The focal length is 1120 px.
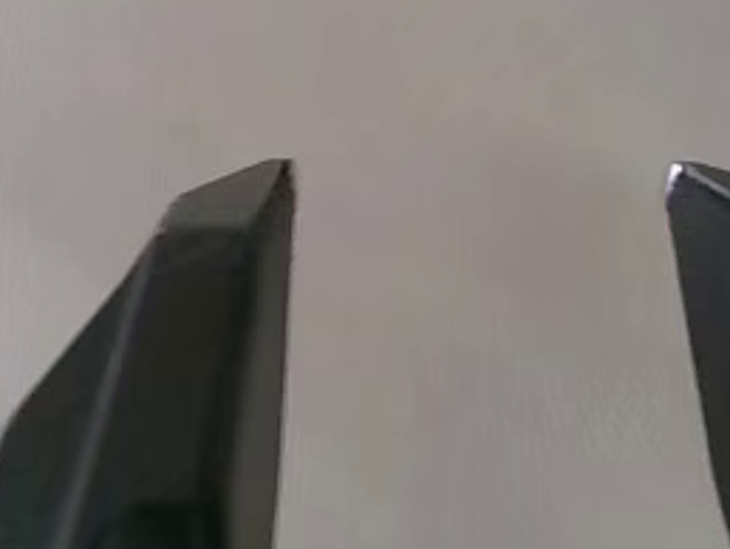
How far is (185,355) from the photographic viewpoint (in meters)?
0.069

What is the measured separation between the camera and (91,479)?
0.214 ft

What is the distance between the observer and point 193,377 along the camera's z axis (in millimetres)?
68

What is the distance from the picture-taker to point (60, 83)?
0.488 feet

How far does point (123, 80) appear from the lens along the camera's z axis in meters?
0.146
